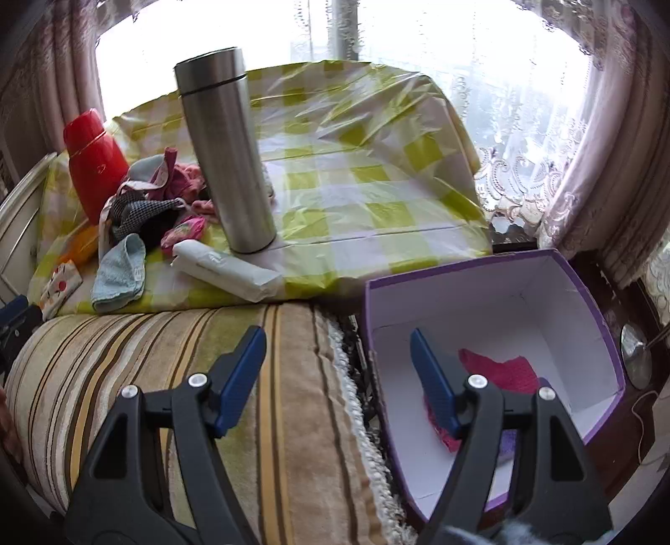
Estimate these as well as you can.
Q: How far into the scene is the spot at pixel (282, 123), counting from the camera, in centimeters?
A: About 52.8 centimeters
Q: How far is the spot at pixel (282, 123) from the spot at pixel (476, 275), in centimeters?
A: About 51.1 centimeters
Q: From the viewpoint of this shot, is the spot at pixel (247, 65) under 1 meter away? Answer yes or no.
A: Yes
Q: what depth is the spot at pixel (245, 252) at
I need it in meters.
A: About 0.288 meters
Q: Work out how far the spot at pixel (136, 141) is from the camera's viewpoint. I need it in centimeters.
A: About 48.3 centimeters
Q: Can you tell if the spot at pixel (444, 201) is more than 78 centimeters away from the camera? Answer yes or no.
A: No
